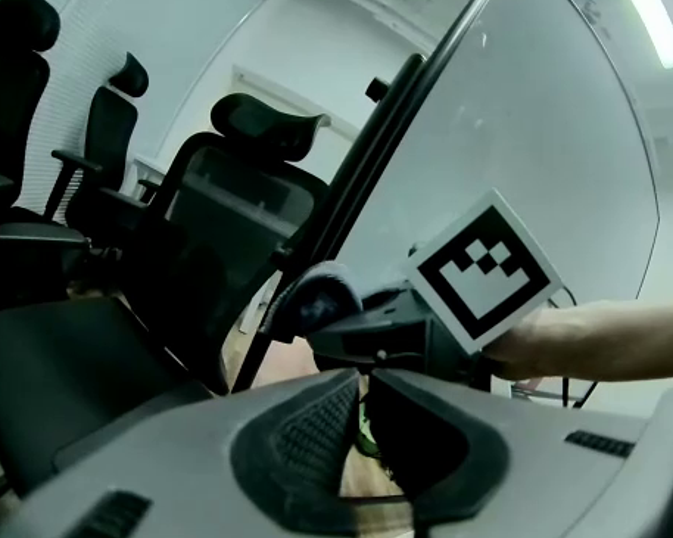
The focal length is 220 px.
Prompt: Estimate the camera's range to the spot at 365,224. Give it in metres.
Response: 0.21 metres

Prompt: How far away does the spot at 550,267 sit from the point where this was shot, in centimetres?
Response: 8 centimetres

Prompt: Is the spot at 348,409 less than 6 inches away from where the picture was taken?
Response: yep

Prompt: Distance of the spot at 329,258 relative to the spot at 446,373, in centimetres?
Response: 14 centimetres

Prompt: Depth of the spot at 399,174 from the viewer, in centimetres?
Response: 20 centimetres

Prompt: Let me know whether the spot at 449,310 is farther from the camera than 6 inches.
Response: nope

